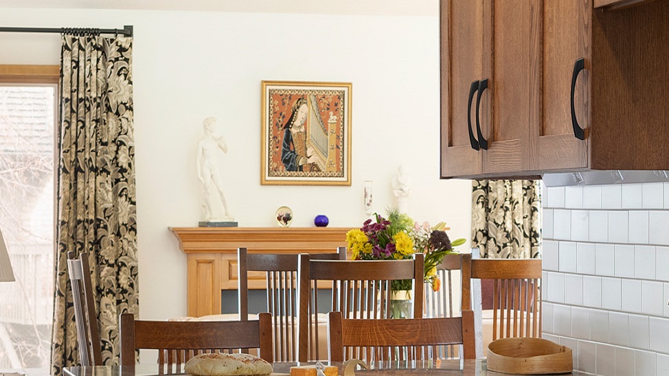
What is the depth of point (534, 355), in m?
4.164
